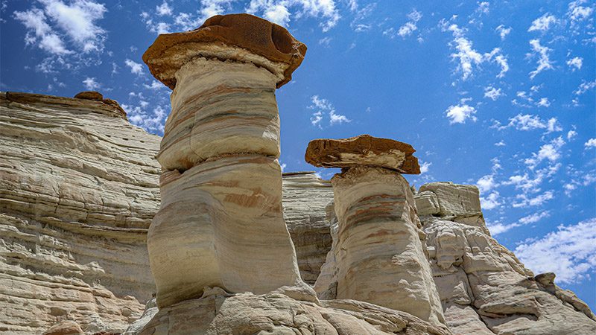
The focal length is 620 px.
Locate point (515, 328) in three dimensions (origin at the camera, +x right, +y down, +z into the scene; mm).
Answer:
(3489, 2591, 9969)

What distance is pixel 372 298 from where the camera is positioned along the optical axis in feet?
24.5

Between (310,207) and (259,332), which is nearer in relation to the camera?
(259,332)

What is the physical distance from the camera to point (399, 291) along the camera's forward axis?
7.46 meters

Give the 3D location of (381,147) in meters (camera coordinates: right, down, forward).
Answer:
(1.20, -0.29, 8.88)

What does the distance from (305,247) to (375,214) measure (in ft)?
37.9

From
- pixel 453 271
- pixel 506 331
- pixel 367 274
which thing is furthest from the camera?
pixel 453 271

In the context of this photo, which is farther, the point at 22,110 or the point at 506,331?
the point at 22,110

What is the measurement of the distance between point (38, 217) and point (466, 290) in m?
10.0

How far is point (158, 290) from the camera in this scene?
5316 millimetres

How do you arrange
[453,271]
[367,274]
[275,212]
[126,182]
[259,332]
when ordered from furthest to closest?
[126,182] > [453,271] > [367,274] > [275,212] > [259,332]

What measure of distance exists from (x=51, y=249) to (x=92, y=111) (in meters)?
7.55

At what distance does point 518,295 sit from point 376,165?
12.9 ft

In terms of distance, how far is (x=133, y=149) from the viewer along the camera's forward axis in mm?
19547

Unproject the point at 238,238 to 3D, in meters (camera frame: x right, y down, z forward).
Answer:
(-0.55, 0.66, 5.71)

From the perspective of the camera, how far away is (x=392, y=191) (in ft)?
28.5

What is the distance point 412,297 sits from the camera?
7.40 m

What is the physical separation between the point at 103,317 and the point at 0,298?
2279 millimetres

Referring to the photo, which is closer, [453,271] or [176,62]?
[176,62]

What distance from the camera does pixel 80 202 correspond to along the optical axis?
630 inches

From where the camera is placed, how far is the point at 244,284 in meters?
5.48

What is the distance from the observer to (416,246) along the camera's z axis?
823cm

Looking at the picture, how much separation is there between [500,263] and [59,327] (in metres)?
8.19
